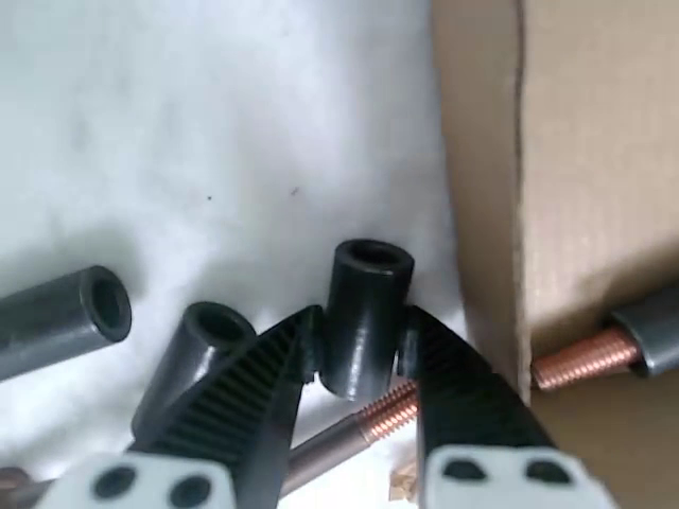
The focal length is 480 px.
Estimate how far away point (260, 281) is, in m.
0.12
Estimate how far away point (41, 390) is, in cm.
13.1
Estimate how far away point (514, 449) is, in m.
0.08
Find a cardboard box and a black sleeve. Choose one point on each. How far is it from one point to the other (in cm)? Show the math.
Cardboard box: pixel (480, 203), depth ~ 10.3 cm
Black sleeve: pixel (363, 308), depth ~ 11.7 cm
Offset in the image plane ~ 3.5 cm
Depth offset = 11.7 - 10.3 = 1.4 cm
Total distance = sqrt(offset in the image plane**2 + depth offset**2) = sqrt(3.5**2 + 1.4**2) = 3.8 cm
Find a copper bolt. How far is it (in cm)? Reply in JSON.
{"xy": [384, 409], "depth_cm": 13.7}
